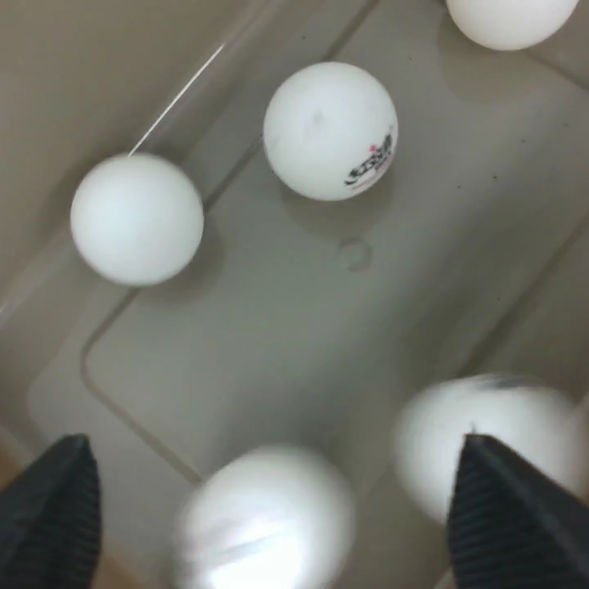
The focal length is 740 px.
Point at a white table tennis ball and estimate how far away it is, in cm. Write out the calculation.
Pixel: (330, 125)
Endpoints: (330, 62), (330, 200)
Size in the image = 200 - 62 = 138 px
Actual size ≈ 3.9 cm
Distance = focal length * actual size / size in the image = 740 * 3.9 / 138 = 20.9 cm
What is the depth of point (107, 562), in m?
0.225
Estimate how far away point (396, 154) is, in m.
0.238
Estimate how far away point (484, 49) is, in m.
0.240
